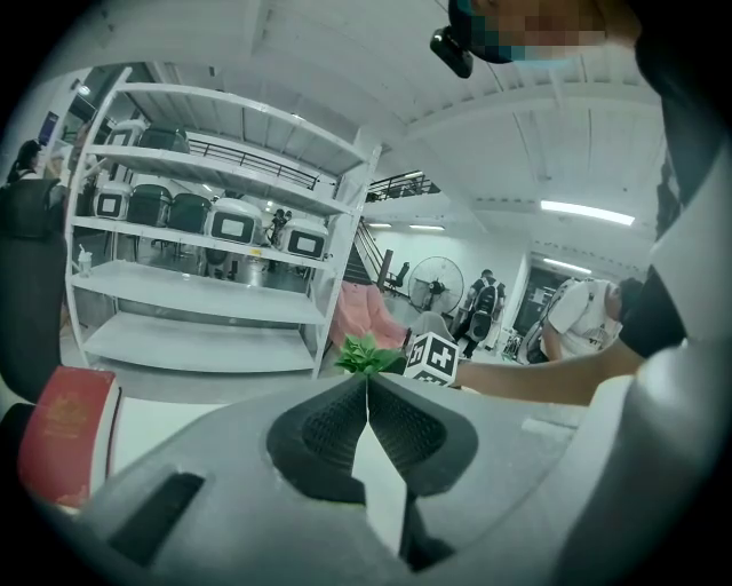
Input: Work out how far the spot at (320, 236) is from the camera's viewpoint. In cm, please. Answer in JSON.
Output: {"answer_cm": 113.7}
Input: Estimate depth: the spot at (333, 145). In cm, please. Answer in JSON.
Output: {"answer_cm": 99.8}
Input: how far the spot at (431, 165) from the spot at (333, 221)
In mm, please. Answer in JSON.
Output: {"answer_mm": 1807}
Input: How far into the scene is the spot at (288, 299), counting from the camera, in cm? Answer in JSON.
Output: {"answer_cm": 146.0}
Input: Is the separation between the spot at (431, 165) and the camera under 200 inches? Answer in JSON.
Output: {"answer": true}
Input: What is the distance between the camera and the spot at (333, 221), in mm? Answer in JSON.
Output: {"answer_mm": 1527}
